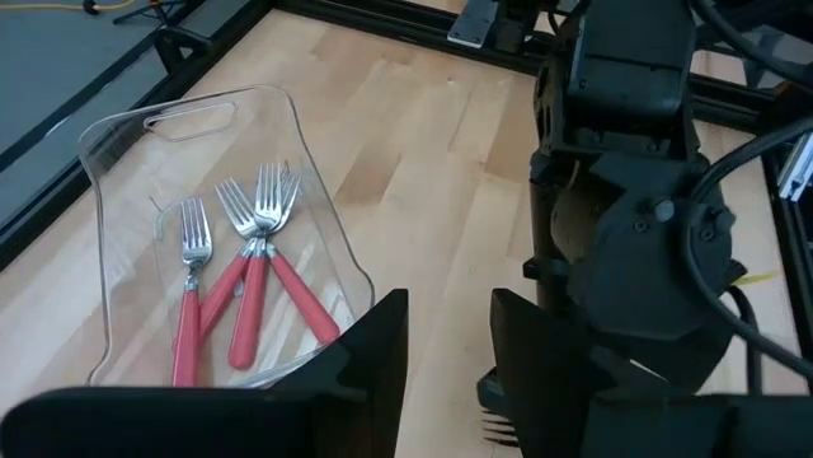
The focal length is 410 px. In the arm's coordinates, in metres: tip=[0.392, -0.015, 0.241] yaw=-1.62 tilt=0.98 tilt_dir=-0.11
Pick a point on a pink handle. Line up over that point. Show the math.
Pink handle: pixel (320, 322)
Spot straight below the gripper: (396, 449)
Gap right in the image ≈ -0.068 m
Gap up in the image ≈ 0.095 m
Image right, in the arm's axes = (cos(yaw), sin(yaw)) = (cos(-1.62), sin(-1.62)) = (-0.049, -0.999)
Image up, in the arm's axes = (-sin(yaw), cos(yaw)) = (0.999, -0.049)
Move = gap right * image right + gap up * image up = -0.068 * (-0.049, -0.999) + 0.095 * (0.999, -0.049) = (0.098, 0.063) m
New position = tip + move = (0.392, -0.015) + (0.098, 0.063) = (0.490, 0.048) m
Distance to move = sqrt(0.098^2 + 0.063^2) = 0.117 m
Already lined up (within 0.02 m)? 0.117 >= 0.02, so no
